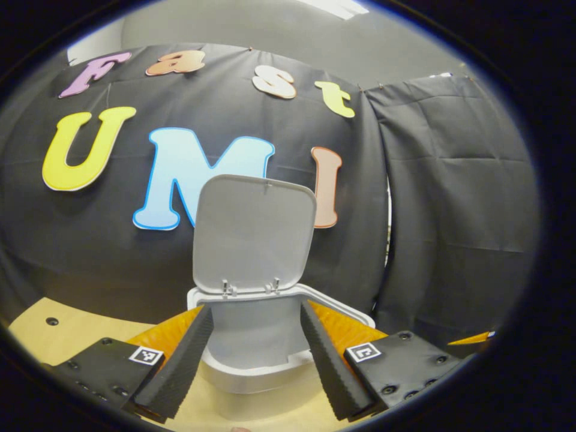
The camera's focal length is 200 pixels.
- What's the depth to pixel (266, 166)?
- 60.7 centimeters.
- What's the depth to pixel (165, 161)?
- 43.0 centimeters.
- What's the depth to pixel (162, 110)?
- 42.1 centimeters.
- What's the depth to pixel (294, 93)?
- 67.8 centimeters.
- What's the depth to pixel (349, 236)?
- 77.5 centimeters.
- What's the depth to pixel (170, 212)?
- 44.5 centimeters.
- What depth would a depth sensor at the camera report for pixel (240, 162)?
- 54.9 centimeters.
